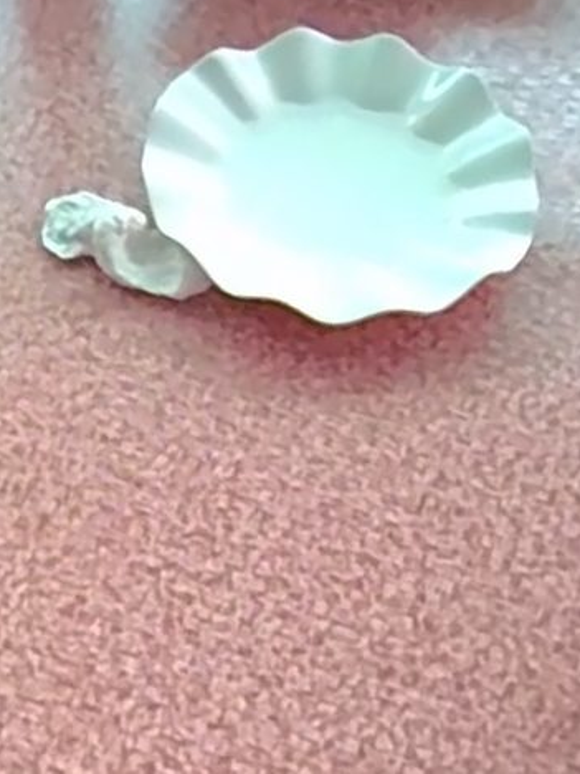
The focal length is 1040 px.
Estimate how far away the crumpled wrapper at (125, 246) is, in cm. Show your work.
Opposite edges: (43, 210), (211, 281)
Physical size ≈ 8.6 cm
Apparent size = √((211 − 43)² + (281 − 210)²) = 182 px
Depth = focal length × physical size ÷ apparent size = 1040 × 8.6 ÷ 182 = 49.1 cm
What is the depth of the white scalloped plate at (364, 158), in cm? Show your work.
Opposite edges: (141, 173), (534, 173)
Physical size ≈ 19.6 cm
Apparent size = 534 − 141 = 393 px
Depth = focal length × physical size ÷ apparent size = 1040 × 19.6 ÷ 393 = 51.9 cm
